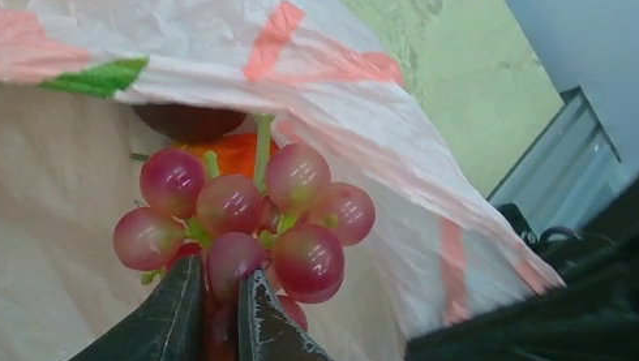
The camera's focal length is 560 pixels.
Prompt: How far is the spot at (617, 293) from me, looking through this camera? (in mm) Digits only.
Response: 180

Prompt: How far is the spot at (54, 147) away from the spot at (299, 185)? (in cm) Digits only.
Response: 23.2

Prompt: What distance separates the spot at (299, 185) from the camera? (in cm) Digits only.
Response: 14.5

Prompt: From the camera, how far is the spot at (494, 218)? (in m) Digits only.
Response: 0.180

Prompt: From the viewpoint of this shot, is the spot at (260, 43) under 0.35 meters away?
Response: yes

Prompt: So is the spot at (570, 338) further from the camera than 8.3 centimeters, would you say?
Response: yes

